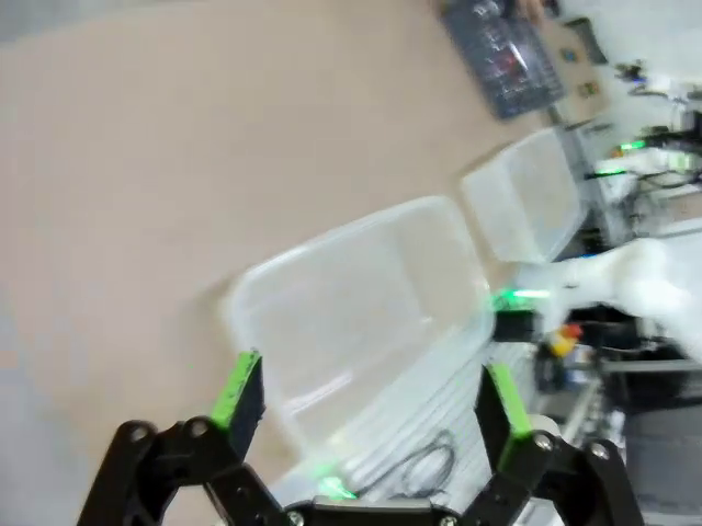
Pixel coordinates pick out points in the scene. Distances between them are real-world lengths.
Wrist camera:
- I'm wondering how far the point at <312, 129> is from the point at <498, 304>. No need to be exact.
- I'd say 652 mm.
- depth of the point at <195, 235>
No need to be exact.
- 417 mm.
- I'd like the distance from the camera to the point at <595, 284>. No need to be exact.
- 815 mm from the camera.
- Give me the range from the camera to the point at <312, 129>. No need to be exact.
- About 521 mm.
- How far is the point at <498, 304> from me, looking through this camera? No need to be exact.
- That's 937 mm.
- What depth would a depth sensor at the camera report for the point at <74, 343>? No need to be exact.
- That's 329 mm.
- Which one is more in the foreground, the point at <24, 105> or the point at <552, 229>?
- The point at <24, 105> is nearer the lens.
- Determine the distance from the point at <74, 343> to the point at <195, 235>. No need to be exact.
- It's about 179 mm.
